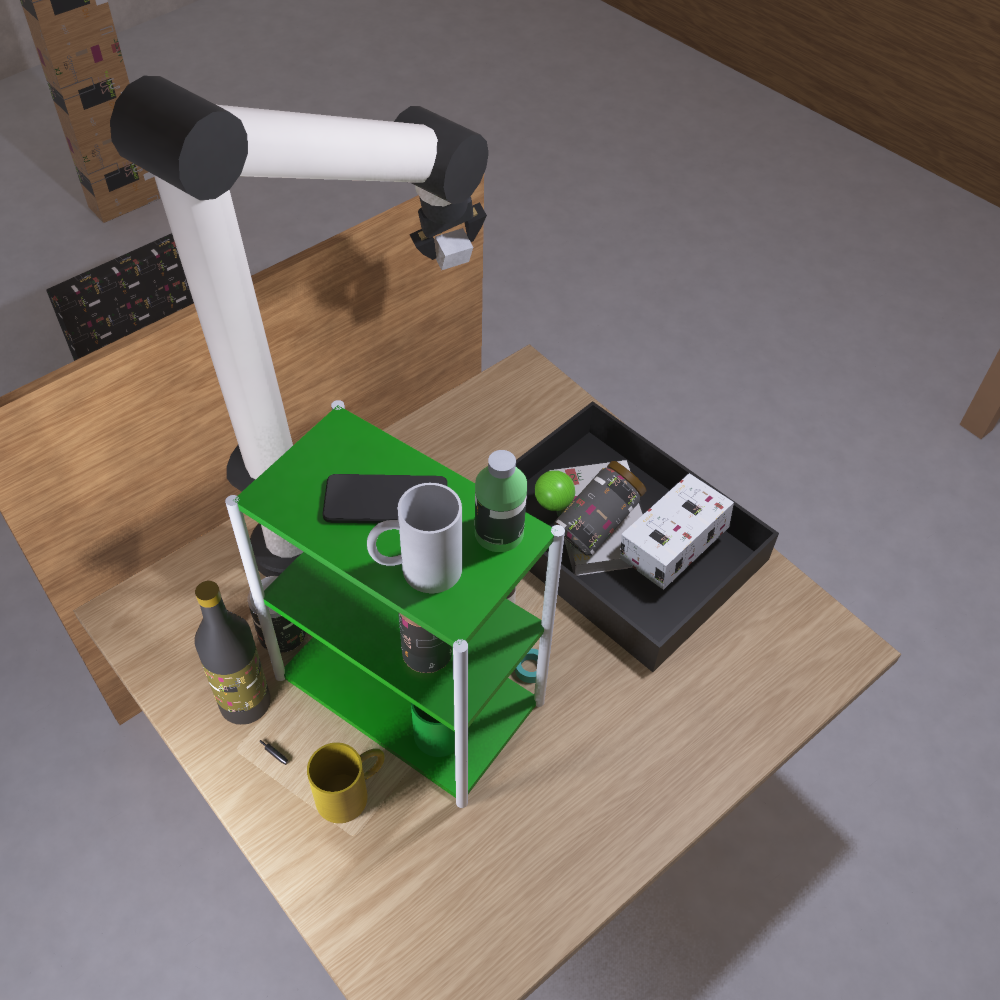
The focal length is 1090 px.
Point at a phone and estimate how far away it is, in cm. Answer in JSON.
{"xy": [368, 496], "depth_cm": 131.2}
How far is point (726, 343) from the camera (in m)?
3.03
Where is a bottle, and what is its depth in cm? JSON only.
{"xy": [230, 659], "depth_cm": 146.1}
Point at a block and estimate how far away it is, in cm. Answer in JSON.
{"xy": [452, 249], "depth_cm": 170.8}
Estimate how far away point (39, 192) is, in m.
3.37
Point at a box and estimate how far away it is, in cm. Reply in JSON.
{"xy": [676, 530], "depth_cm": 170.9}
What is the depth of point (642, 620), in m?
1.73
